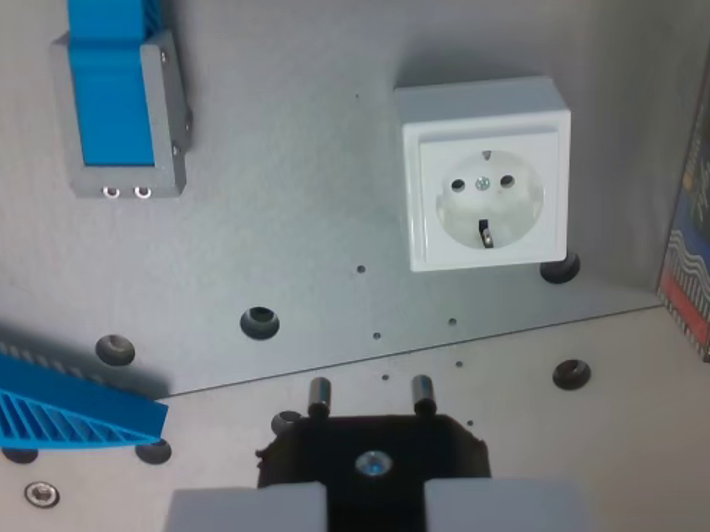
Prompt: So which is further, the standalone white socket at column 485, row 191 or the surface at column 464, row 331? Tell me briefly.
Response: The farther one is the surface at column 464, row 331.

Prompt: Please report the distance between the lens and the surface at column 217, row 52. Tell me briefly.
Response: Roughly 13.7 inches.

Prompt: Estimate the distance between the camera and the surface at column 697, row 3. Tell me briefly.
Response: It's about 13.4 inches away.

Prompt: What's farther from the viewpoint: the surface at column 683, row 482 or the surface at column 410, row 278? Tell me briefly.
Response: Probably the surface at column 683, row 482.

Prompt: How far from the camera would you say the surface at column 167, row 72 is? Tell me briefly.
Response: Maybe 12.6 inches.

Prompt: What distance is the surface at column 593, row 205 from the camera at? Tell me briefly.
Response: I'd estimate 14.9 inches.

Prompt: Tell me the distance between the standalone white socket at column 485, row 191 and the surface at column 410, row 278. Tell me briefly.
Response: approx 2.8 inches

